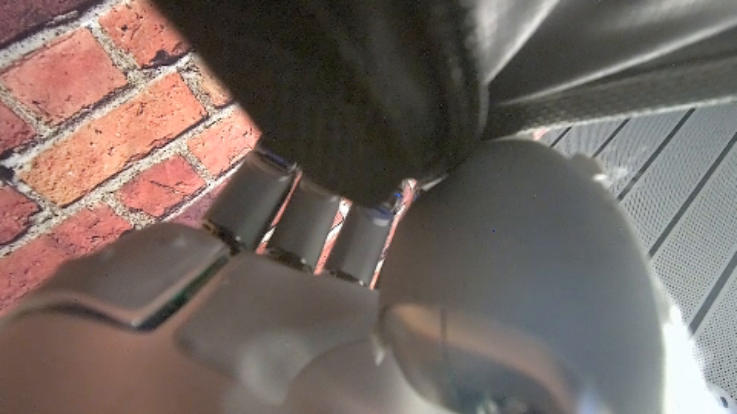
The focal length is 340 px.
What distance separates the spot at pixel x=220, y=144 from the spot at pixel x=43, y=181?
A: 0.178 metres
B: 0.114 metres

A

Which one is closer to the lens, the spot at pixel x=220, y=144 or the spot at pixel x=734, y=341, in this image?
A: the spot at pixel x=220, y=144
B: the spot at pixel x=734, y=341

A

Depth-wise, which is further back, the spot at pixel x=43, y=181 or the spot at pixel x=670, y=243?
A: the spot at pixel x=670, y=243
B: the spot at pixel x=43, y=181

A

does the camera sit more than 0.28 metres from the spot at pixel x=74, y=193
A: Yes
B: No

A

What's the range from the camera to the spot at pixel x=688, y=290?
A: 0.593 metres
B: 1.163 metres

B

distance camera the spot at pixel x=670, y=213
A: 4.506 metres
B: 3.017 metres
C: 2.020 metres
D: 1.352 metres

D

